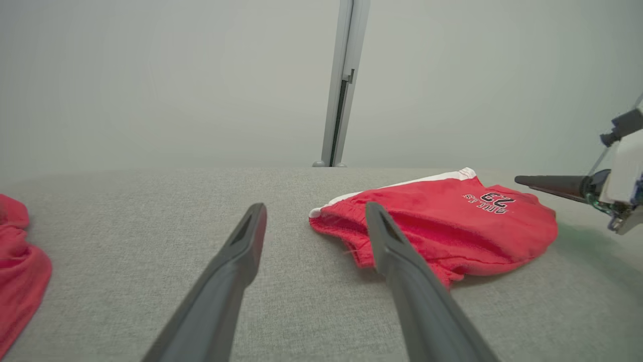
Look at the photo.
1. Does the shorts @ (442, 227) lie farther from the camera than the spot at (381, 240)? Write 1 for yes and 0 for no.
1
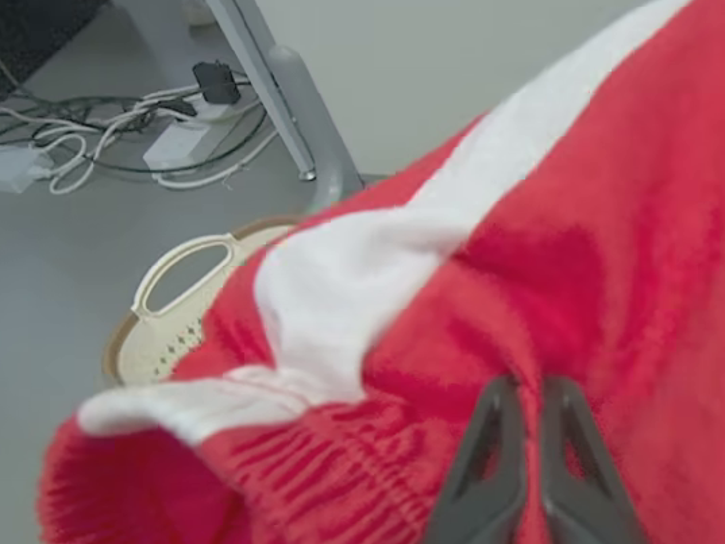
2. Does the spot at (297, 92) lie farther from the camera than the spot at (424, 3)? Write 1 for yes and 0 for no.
1
